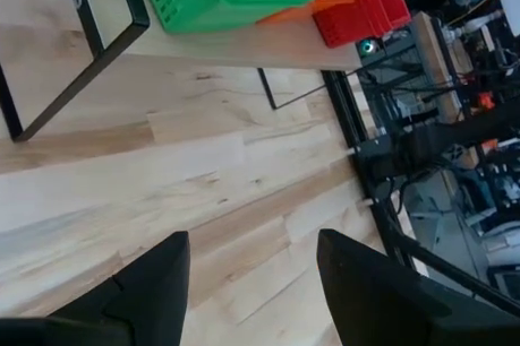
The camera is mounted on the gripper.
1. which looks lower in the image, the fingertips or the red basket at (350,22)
the fingertips
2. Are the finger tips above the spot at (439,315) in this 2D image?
yes
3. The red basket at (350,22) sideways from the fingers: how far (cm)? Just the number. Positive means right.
+13.1
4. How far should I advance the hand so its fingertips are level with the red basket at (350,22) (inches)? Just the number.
13.3
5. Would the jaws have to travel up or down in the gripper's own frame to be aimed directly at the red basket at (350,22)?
up
